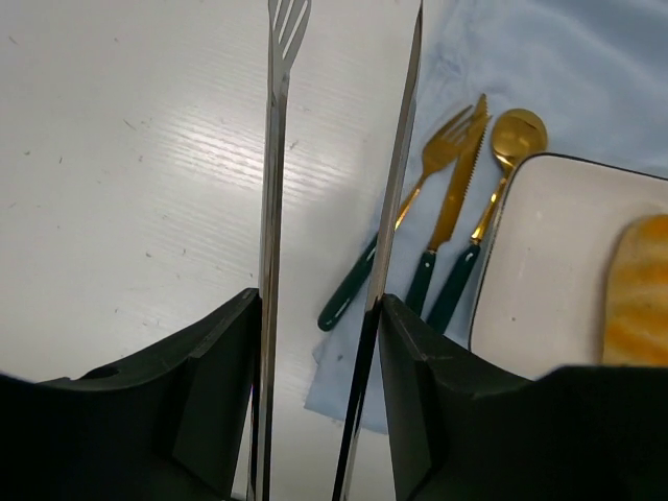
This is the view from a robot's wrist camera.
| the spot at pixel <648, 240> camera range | 26.3cm |
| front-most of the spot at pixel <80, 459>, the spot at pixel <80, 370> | The spot at pixel <80, 459> |
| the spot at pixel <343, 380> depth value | 30.4cm |
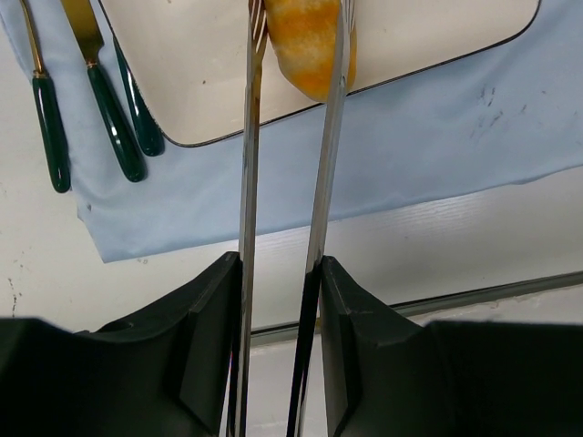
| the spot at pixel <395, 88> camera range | 24.4cm |
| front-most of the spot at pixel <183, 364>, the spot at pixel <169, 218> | The spot at pixel <183, 364> |
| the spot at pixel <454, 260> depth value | 29.6cm |
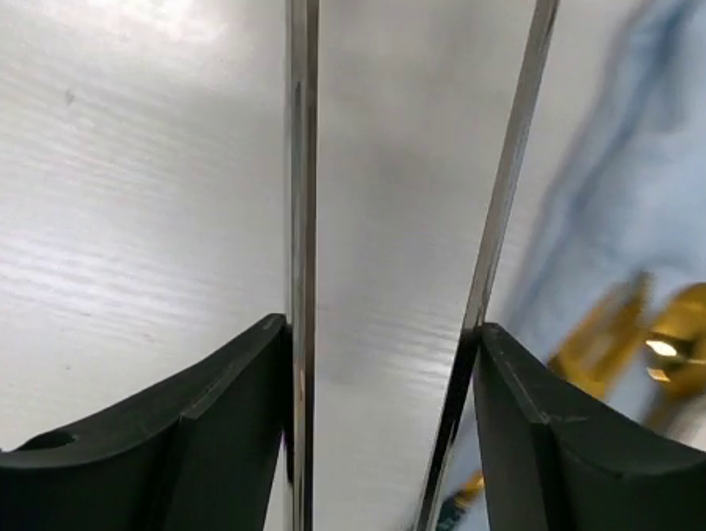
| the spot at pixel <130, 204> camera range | 20.3cm |
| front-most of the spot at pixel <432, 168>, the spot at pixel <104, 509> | The spot at pixel <104, 509> |
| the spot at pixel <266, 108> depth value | 19.6cm |
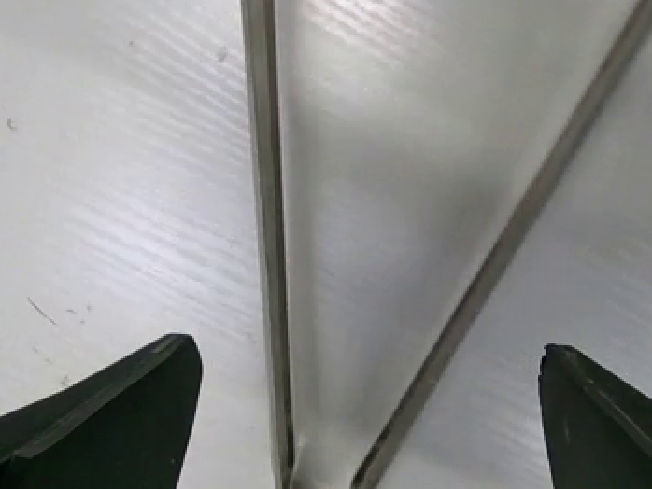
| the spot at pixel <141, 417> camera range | 12.2cm |
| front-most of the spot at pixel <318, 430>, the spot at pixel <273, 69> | The spot at pixel <273, 69> |
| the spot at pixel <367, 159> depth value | 19.9cm |
